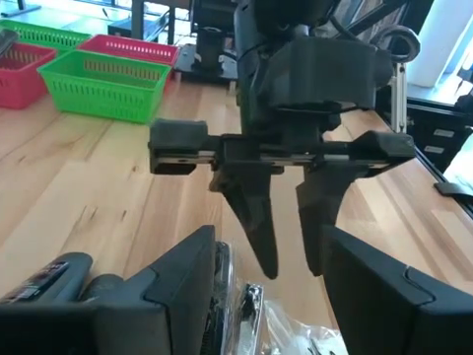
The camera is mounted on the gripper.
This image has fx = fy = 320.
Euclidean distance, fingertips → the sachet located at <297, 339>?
15.6 cm
